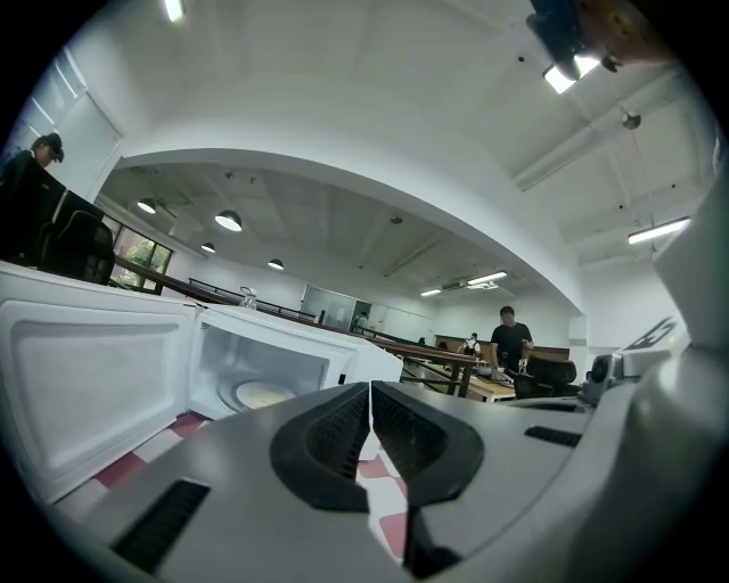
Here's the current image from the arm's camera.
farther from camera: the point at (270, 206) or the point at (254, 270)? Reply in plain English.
That would be the point at (254, 270).
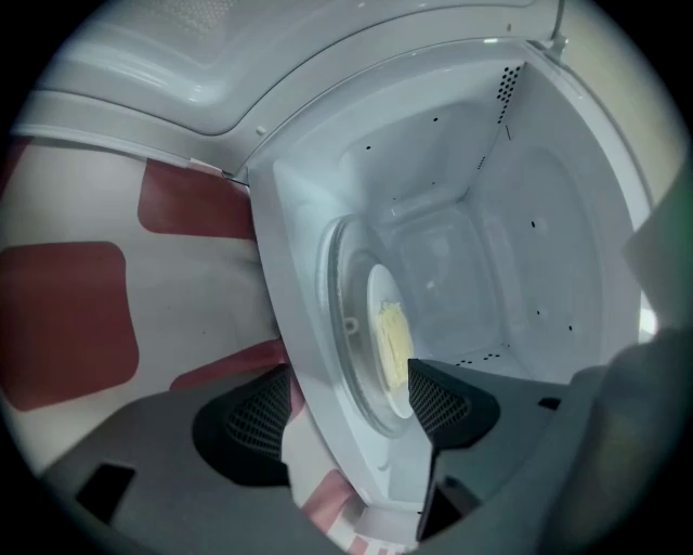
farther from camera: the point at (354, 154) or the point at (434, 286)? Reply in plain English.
That would be the point at (434, 286).
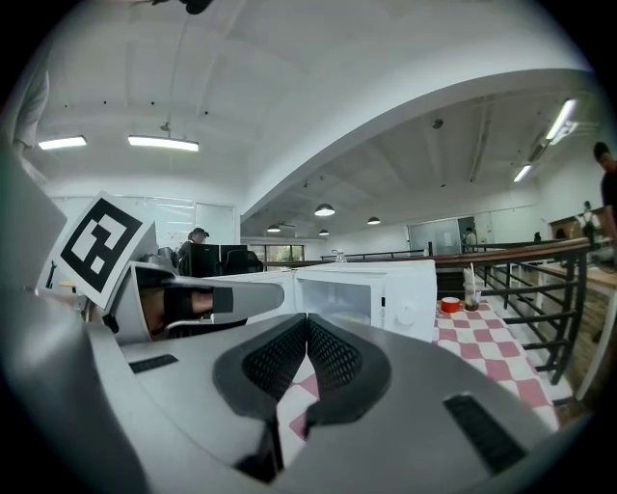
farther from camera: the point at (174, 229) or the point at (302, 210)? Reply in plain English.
That would be the point at (302, 210).
